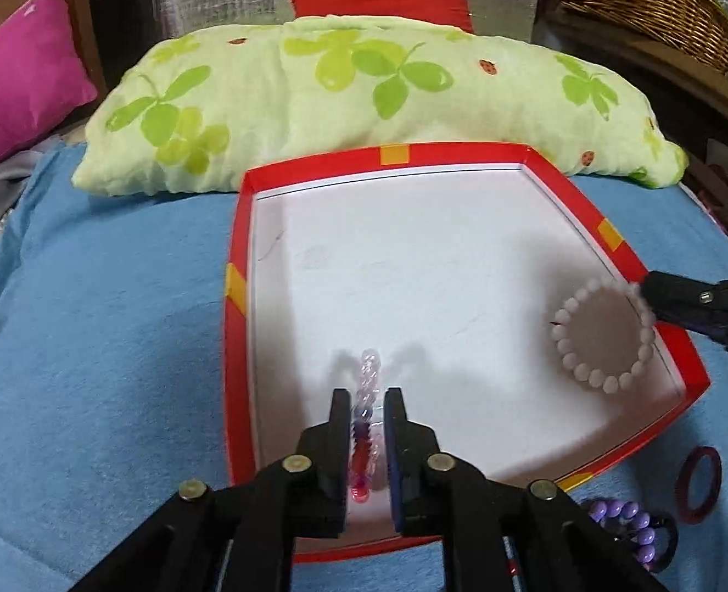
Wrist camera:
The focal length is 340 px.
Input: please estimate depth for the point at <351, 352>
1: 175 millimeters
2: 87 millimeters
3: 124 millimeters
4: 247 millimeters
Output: 1
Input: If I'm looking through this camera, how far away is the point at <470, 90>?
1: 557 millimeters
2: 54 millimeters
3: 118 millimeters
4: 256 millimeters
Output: 4
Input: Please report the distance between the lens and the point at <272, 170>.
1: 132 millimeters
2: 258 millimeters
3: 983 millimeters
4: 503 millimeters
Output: 2
